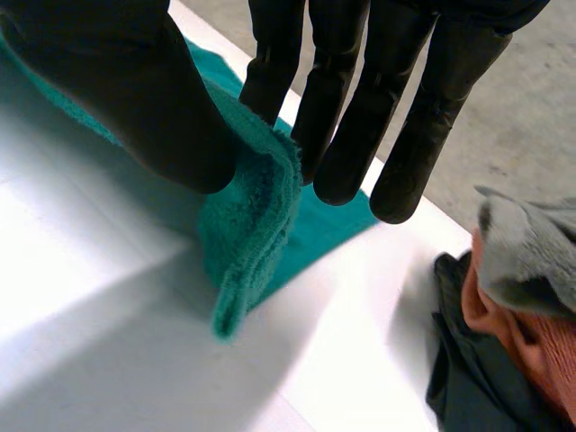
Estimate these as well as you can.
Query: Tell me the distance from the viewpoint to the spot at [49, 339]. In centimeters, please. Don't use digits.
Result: Fourteen centimetres
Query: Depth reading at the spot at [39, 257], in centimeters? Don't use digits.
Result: Sixteen centimetres
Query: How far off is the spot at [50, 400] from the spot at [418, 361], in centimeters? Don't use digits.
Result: Twenty-three centimetres
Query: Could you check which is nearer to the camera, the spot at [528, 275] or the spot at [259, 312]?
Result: The spot at [528, 275]
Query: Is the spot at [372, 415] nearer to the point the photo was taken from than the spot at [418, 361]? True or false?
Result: True
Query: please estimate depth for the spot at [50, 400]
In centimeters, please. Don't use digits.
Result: Twelve centimetres
